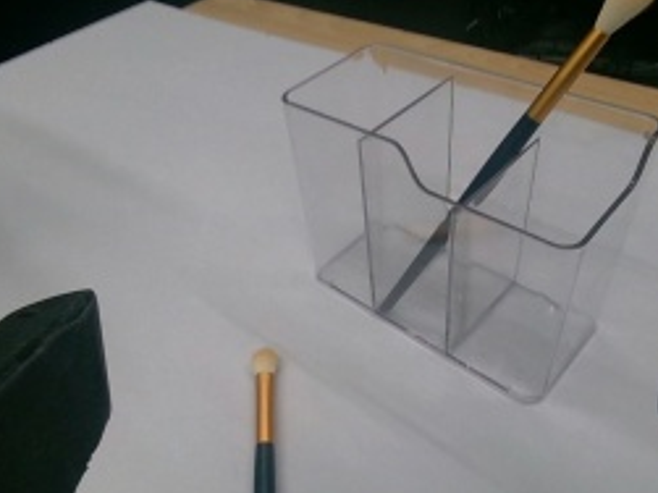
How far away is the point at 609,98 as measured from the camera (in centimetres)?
43.0

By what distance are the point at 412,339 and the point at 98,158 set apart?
10.71 inches

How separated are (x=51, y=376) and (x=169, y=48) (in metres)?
0.532

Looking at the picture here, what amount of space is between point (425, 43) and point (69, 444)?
20.69 inches

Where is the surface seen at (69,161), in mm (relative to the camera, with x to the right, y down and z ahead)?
(-186, -61, 410)

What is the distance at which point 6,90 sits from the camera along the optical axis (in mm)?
510

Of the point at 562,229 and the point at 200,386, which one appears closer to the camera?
the point at 562,229

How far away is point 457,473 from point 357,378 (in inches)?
2.29

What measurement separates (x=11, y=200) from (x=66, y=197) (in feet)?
0.127

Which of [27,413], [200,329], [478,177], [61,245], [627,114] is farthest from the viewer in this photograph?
[61,245]

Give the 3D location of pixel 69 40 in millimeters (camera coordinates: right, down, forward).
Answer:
(-262, -208, 583)

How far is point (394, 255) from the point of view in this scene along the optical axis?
23.5cm

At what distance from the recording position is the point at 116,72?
516 millimetres

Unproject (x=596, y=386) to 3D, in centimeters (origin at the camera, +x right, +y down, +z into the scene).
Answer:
(11.1, 5.8, 23.3)

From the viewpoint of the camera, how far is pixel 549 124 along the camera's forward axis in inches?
8.61

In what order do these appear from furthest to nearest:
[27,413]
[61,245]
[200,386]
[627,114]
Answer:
1. [61,245]
2. [200,386]
3. [627,114]
4. [27,413]

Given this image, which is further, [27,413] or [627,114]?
[627,114]

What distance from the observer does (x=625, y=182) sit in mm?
204

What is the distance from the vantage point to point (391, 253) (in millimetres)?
234

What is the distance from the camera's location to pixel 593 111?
203 millimetres

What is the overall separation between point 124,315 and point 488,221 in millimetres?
194

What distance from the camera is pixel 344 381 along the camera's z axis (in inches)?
9.73

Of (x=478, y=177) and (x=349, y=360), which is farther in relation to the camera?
(x=349, y=360)
